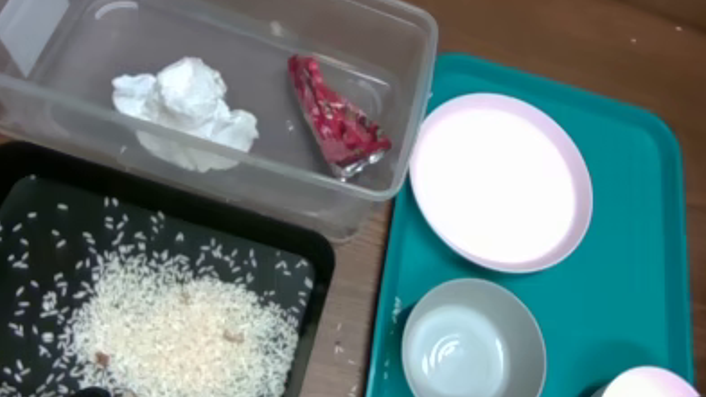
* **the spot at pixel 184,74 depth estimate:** 19 inches
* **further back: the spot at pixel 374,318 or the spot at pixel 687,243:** The spot at pixel 687,243
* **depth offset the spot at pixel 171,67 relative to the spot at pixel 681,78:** -7 inches
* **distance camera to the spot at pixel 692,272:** 22 inches
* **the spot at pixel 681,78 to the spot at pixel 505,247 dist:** 14 inches
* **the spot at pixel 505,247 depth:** 21 inches
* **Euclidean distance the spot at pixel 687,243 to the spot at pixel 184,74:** 20 inches
